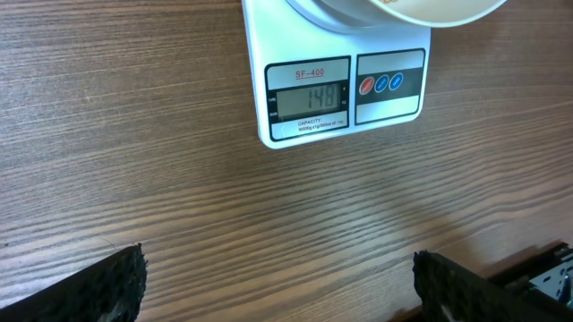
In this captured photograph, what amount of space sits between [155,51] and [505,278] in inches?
19.94

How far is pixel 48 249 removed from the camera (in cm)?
19.1

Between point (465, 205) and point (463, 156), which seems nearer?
point (463, 156)

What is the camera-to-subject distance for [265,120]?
0.676 feet

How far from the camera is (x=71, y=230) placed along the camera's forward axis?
0.633 feet

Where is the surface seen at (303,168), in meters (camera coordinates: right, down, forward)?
(0.014, 0.006, 0.247)

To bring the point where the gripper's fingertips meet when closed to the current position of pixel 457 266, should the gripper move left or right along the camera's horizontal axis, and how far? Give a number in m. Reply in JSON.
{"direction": "right", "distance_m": 0.048}

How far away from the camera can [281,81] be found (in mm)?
200

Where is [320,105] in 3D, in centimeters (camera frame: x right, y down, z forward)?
(2.5, -4.3, 21.9)

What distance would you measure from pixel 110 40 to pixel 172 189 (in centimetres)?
10.3

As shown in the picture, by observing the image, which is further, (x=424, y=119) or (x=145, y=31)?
(x=424, y=119)

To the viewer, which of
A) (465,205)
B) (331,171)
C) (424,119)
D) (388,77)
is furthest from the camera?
(465,205)

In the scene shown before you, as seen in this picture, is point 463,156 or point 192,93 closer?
point 192,93

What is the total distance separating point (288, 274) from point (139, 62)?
21.1cm

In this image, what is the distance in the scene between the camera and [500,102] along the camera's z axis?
0.318 metres

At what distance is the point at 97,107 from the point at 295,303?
0.236 metres

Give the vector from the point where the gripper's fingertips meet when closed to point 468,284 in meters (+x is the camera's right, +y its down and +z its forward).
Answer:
(0.047, -0.002, -0.022)

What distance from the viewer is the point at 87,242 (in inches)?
7.82

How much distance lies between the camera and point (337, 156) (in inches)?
10.11

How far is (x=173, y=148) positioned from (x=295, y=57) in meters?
0.105

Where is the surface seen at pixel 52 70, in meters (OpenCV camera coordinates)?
(-0.138, -0.054, 0.168)

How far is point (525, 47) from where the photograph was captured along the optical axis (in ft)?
1.019

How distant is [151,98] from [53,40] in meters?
0.059

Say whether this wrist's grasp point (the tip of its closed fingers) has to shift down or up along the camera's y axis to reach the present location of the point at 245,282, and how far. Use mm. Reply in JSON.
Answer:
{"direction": "down", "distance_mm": 72}

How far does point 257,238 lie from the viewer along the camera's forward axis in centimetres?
24.7

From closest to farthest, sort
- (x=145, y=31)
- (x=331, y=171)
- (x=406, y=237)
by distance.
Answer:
(x=145, y=31) → (x=331, y=171) → (x=406, y=237)

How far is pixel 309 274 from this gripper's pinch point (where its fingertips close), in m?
0.198
